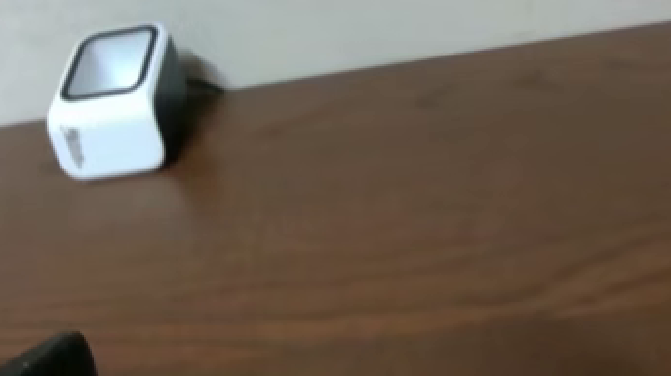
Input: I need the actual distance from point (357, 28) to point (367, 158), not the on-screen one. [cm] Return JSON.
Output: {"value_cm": 17.1}
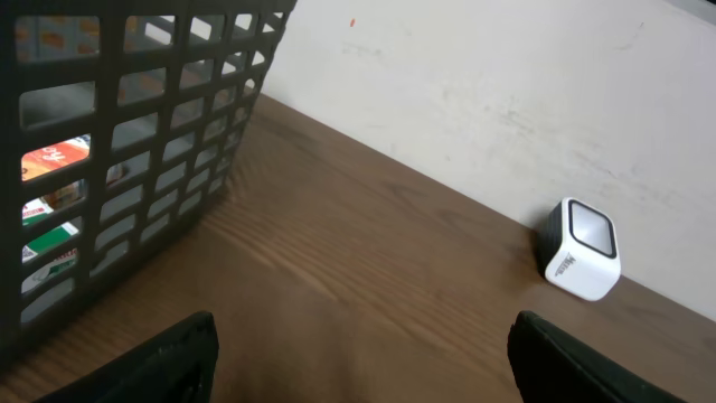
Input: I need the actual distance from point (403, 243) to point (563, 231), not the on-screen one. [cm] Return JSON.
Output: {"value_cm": 22.9}
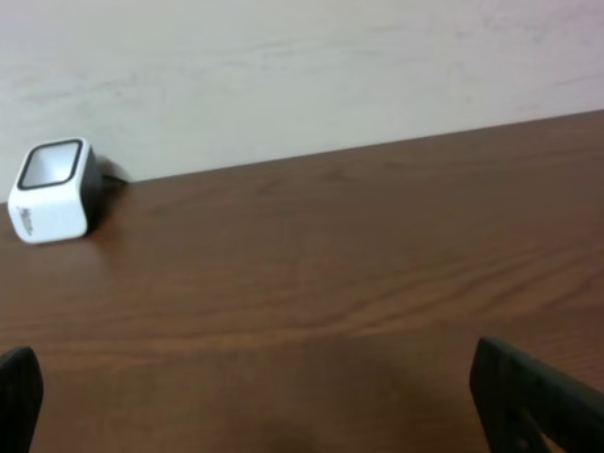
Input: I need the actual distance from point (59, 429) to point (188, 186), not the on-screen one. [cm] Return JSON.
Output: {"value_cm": 35.0}
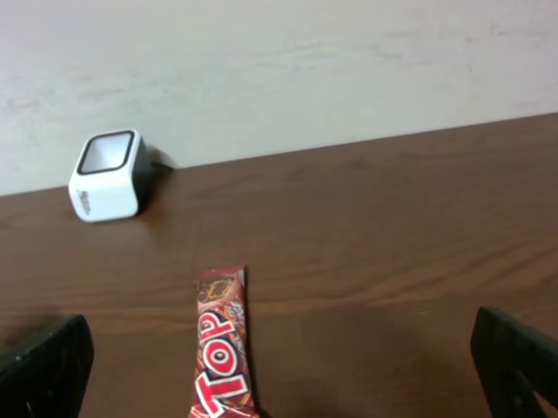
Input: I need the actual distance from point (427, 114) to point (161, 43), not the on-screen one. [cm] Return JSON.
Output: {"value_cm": 40.1}
